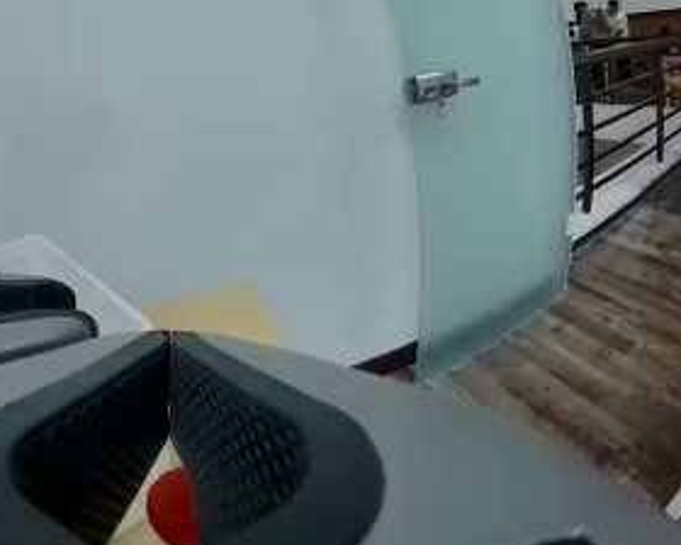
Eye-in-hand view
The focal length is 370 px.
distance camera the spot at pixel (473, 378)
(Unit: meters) 1.490 m
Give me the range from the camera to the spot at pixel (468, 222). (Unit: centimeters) 126.4 cm
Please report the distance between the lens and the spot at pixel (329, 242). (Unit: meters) 1.171 m
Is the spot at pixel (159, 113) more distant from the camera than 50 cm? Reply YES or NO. YES
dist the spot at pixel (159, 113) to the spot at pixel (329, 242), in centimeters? 63.8 cm
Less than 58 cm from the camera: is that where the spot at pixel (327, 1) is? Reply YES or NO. NO
